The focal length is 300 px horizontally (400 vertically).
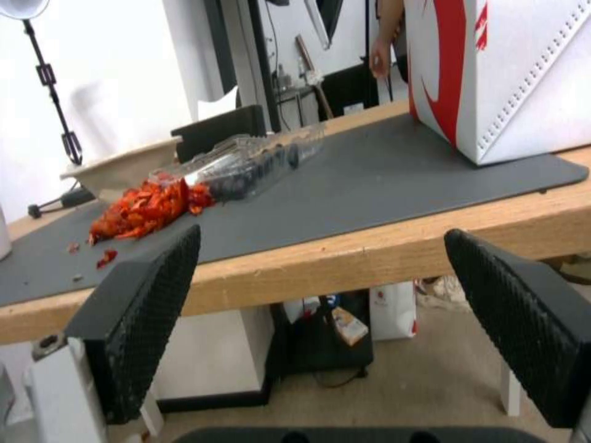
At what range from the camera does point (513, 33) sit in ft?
0.718

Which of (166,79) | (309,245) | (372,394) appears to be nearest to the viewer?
(309,245)

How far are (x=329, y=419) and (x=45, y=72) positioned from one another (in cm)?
117.4

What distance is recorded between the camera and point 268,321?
1.305m

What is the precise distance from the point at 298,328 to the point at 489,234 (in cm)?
121.0

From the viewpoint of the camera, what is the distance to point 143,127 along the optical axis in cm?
92.0

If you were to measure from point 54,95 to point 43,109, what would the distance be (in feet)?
0.566

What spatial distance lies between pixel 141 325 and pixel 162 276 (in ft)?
0.047

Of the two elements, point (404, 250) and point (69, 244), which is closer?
point (404, 250)

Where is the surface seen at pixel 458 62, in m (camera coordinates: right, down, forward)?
(0.138, -0.103, 0.256)

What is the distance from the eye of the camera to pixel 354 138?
0.487 meters

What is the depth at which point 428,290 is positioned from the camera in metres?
1.434

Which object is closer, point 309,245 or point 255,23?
point 309,245

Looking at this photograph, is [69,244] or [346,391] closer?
[69,244]

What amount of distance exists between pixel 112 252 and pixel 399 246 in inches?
11.33

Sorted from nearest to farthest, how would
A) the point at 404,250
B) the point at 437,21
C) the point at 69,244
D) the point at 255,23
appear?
the point at 404,250
the point at 437,21
the point at 69,244
the point at 255,23

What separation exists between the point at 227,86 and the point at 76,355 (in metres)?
1.010

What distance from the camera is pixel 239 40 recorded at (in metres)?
1.112

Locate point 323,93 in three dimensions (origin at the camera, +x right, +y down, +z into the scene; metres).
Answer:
(0.232, -0.878, 2.725)

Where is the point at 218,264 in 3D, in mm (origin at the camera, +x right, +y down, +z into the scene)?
(-63, 25, 236)

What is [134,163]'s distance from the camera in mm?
540

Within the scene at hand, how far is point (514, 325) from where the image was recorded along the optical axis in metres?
0.084

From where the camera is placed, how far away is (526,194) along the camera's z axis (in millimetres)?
199
